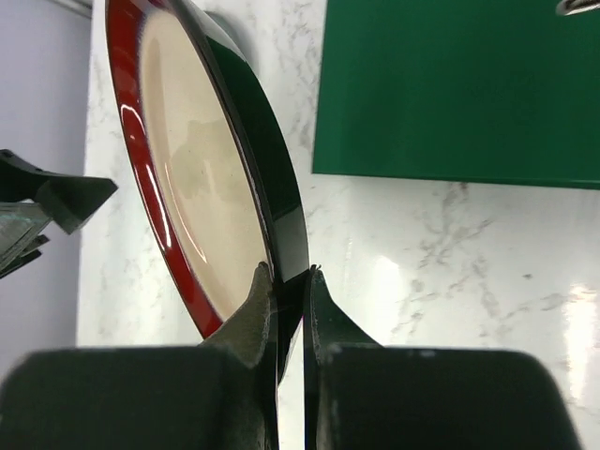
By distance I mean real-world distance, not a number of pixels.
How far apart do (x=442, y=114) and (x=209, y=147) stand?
213 millimetres

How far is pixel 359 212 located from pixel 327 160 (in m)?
0.068

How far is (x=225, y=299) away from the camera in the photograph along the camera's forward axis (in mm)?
233

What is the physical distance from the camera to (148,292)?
613 mm

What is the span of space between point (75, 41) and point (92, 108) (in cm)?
15.1

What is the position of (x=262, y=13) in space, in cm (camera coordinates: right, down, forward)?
(-4.7, -27.5, 47.1)

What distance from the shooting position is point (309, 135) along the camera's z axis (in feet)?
1.427

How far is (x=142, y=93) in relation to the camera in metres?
0.228

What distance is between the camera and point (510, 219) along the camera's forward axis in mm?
322

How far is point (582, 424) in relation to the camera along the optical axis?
297mm

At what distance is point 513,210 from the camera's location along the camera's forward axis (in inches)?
12.62

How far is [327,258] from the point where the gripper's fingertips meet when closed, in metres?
0.278

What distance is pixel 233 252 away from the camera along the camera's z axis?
0.206m

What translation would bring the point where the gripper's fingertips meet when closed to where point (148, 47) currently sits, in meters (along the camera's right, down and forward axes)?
(-0.079, -0.118, 0.048)

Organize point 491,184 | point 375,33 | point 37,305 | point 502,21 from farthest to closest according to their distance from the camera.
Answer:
1. point 37,305
2. point 375,33
3. point 491,184
4. point 502,21

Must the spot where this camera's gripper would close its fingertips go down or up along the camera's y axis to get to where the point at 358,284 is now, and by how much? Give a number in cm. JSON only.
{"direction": "down", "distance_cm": 4.4}

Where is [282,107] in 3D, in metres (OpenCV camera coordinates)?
(-0.019, -0.148, 0.456)

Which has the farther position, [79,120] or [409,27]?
[79,120]

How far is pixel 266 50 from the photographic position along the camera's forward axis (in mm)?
469

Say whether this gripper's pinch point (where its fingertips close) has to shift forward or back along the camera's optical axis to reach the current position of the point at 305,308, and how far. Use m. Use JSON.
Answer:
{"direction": "back", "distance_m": 0.046}

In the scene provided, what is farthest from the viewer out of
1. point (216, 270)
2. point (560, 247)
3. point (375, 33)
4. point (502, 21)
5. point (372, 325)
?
point (372, 325)

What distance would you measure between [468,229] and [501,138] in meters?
0.096

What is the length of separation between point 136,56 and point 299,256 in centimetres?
16.6

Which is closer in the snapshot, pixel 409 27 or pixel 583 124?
pixel 583 124

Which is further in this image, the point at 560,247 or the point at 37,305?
the point at 37,305

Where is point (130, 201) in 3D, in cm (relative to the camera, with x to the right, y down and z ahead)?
(-29.2, -4.3, 63.8)

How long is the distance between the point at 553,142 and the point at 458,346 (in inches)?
7.85
